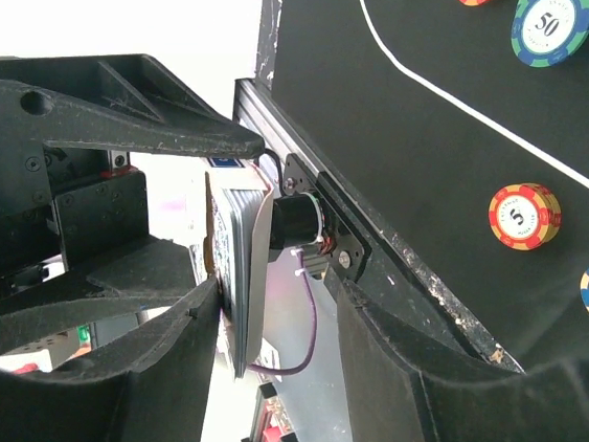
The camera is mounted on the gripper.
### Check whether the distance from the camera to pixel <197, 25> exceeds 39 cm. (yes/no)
Yes

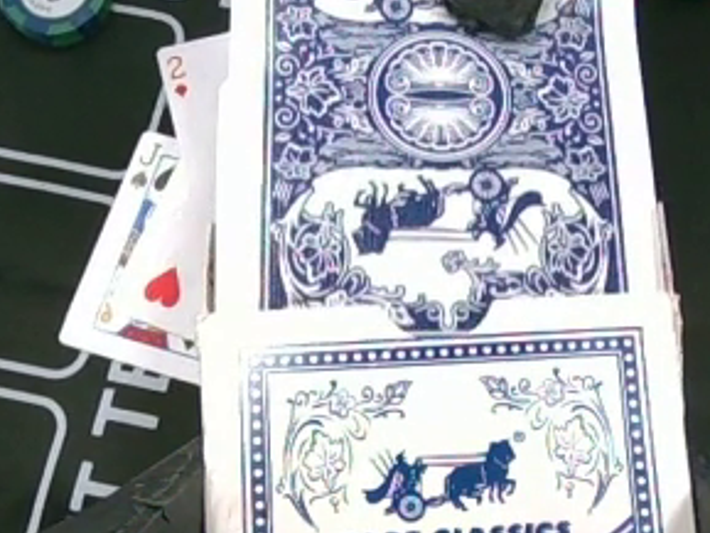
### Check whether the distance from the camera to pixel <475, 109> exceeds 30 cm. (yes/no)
No

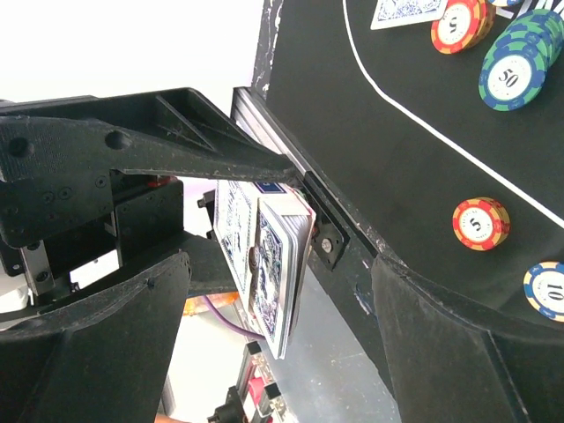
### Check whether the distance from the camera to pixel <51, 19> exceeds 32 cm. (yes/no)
Yes

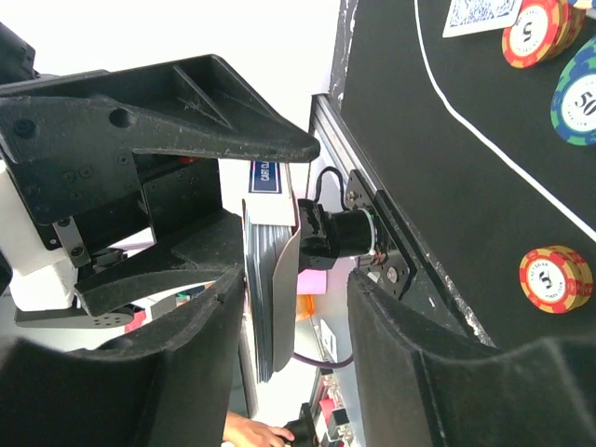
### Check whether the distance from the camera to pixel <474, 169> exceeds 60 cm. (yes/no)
No

